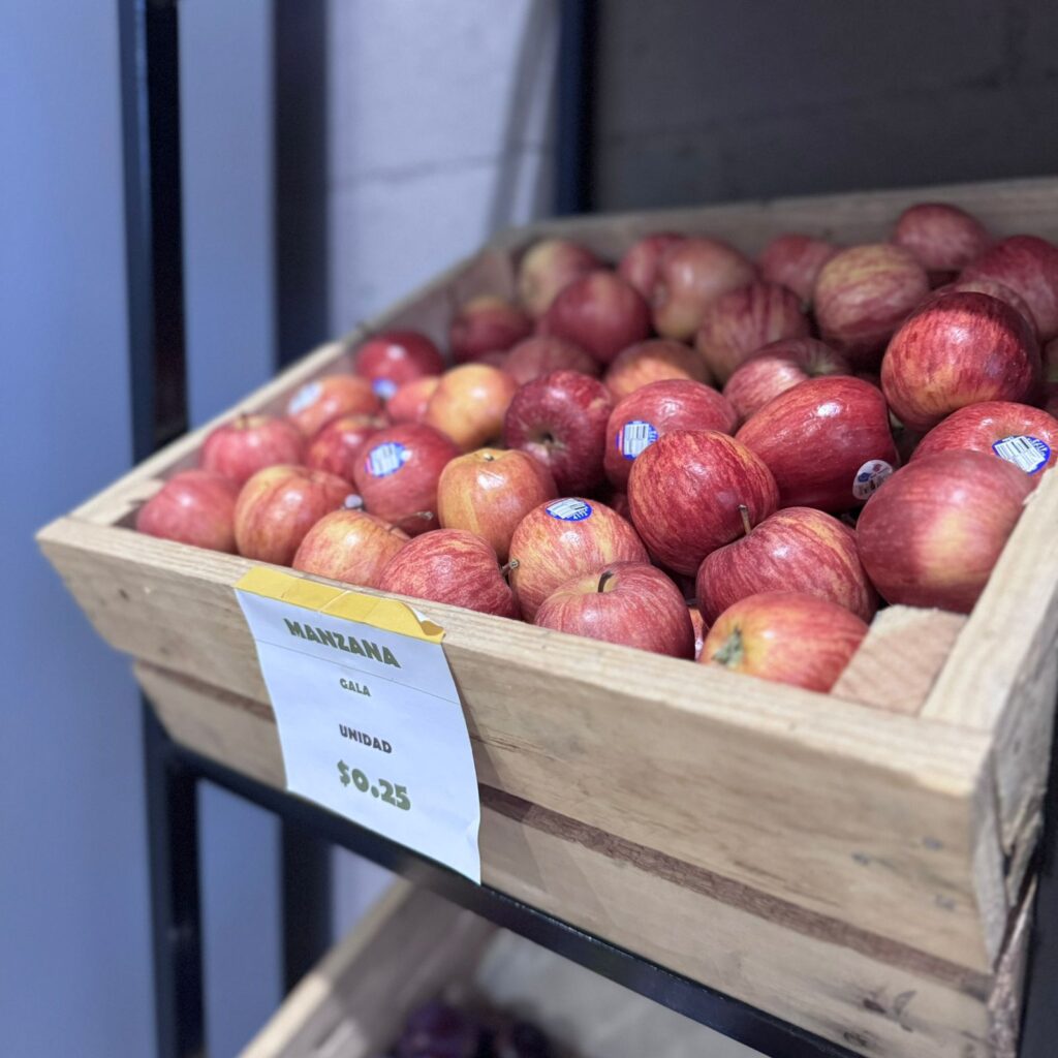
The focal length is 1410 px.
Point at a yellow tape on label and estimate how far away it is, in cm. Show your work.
Position in the image: (341, 603)
Edges: (241, 578), (442, 632)
Size in pixels = sqrt((442 - 241)^2 + (632 - 578)^2) = 208 px
True size: about 9.2 cm
Depth = focal length * true size / size in pixels = 1410 * 9.2 / 208 = 62.4 cm
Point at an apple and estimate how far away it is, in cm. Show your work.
Position in the image: (787, 564)
Edges: (698, 570), (860, 560)
Size in pixels = sqrt((860 - 698)^2 + (570 - 560)^2) = 162 px
True size: about 7.1 cm
Depth = focal length * true size / size in pixels = 1410 * 7.1 / 162 = 61.8 cm
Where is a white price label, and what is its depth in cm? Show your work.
Position in the image: (366, 713)
Edges: (269, 569), (478, 880)
Size in pixels = sqrt((478 - 269)^2 + (880 - 569)^2) = 375 px
True size: about 17.2 cm
Depth = focal length * true size / size in pixels = 1410 * 17.2 / 375 = 64.7 cm
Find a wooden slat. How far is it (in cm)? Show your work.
Position in the image: (619, 756)
Edges: (41, 541), (967, 852)
Size in pixels = sqrt((967 - 41)^2 + (852 - 541)^2) = 977 px
True size: about 37.0 cm
Depth = focal length * true size / size in pixels = 1410 * 37.0 / 977 = 53.4 cm
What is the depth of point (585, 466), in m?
0.786
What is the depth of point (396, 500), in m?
0.789
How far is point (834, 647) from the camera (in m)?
0.550
